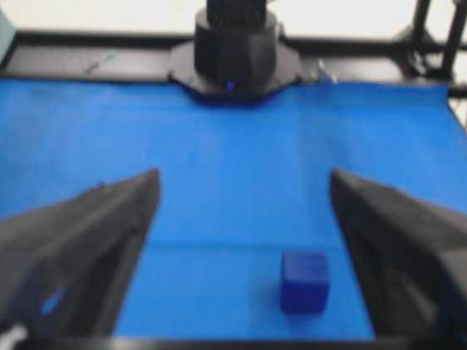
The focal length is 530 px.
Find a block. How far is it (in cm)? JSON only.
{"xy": [304, 283], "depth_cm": 44.1}
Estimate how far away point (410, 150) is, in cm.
67.4
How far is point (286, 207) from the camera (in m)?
0.58
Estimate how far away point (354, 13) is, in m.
2.64
